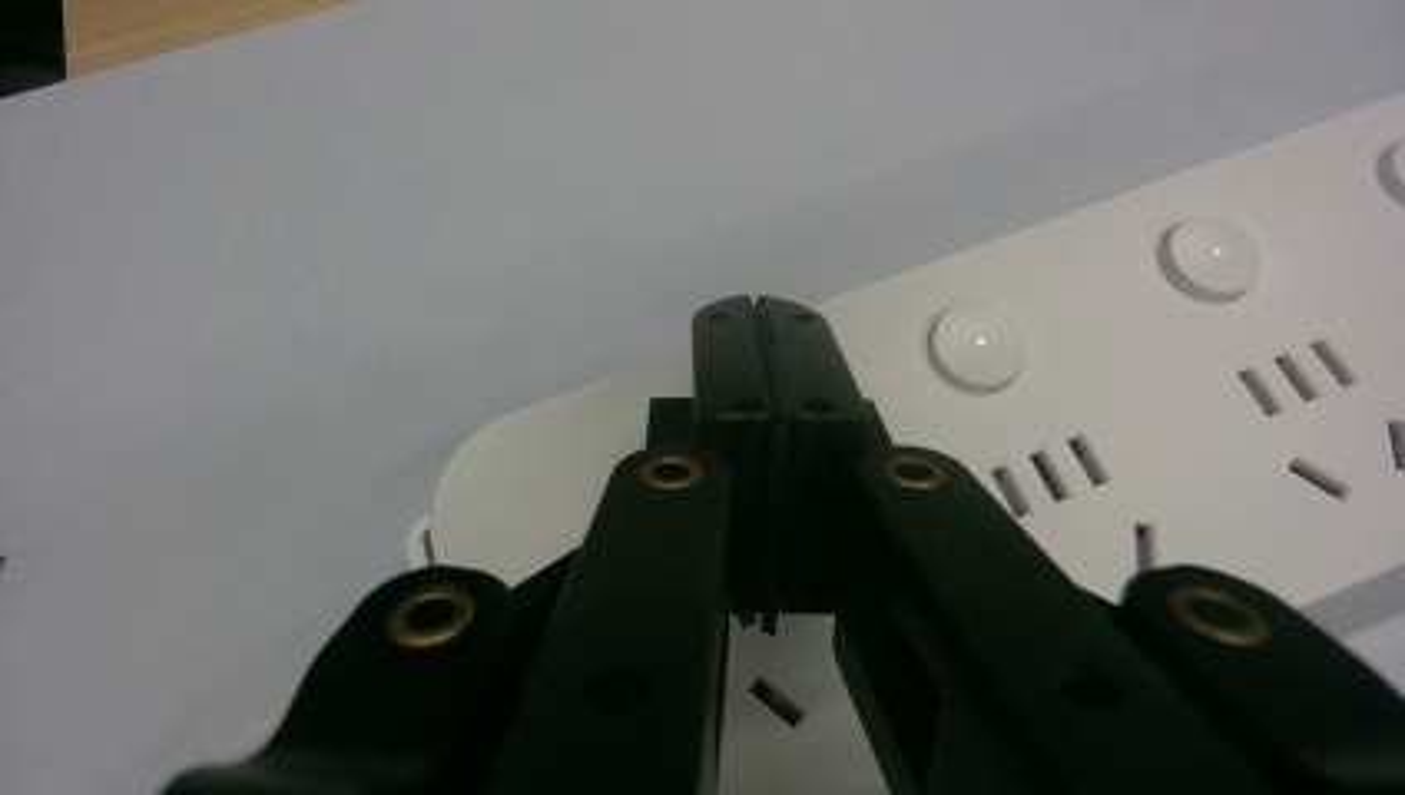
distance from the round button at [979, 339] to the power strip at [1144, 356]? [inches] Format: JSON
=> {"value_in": 1.0}
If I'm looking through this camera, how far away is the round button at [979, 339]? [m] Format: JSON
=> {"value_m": 0.112}
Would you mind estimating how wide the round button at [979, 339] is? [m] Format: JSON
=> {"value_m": 0.014}
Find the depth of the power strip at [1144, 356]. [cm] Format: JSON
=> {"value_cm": 11.1}
